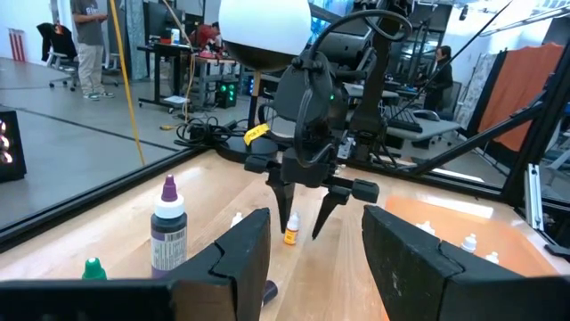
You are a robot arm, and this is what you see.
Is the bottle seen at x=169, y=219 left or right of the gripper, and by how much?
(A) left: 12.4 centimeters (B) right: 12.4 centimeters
A
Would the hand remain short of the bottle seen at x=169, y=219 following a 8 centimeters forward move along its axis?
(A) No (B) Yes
B
